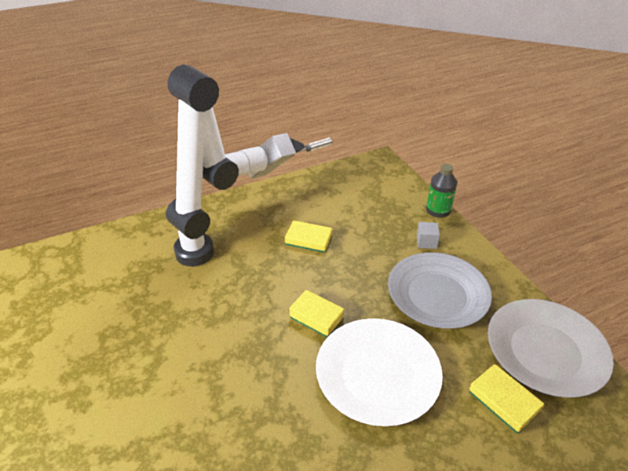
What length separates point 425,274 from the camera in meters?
1.224

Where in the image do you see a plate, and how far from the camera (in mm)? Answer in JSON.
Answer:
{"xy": [379, 372], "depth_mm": 1032}

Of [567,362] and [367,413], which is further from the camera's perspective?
[567,362]

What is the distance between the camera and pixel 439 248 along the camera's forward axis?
4.243 ft

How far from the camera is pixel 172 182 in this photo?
271.3 centimetres

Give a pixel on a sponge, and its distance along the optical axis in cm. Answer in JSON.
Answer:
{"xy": [506, 398], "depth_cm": 96.8}

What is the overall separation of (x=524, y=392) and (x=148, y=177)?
7.281 feet

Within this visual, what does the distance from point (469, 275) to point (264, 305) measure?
457 millimetres

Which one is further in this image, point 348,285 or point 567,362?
point 348,285

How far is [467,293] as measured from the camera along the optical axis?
1.182 metres

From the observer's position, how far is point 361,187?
147.1cm

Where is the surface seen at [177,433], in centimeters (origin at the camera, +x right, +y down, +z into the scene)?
(-23.5, 34.3, 94.2)

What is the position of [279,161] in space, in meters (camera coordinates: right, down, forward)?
(-0.079, -0.171, 1.253)

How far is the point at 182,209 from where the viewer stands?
1160 mm

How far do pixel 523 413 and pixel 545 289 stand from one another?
137.2 cm

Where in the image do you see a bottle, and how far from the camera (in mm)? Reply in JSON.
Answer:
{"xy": [442, 192], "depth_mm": 1325}

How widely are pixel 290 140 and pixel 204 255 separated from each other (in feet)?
1.072

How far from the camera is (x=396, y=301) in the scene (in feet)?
3.734

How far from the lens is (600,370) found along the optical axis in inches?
40.31

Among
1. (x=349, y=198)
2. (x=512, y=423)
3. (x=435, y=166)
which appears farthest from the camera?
(x=435, y=166)
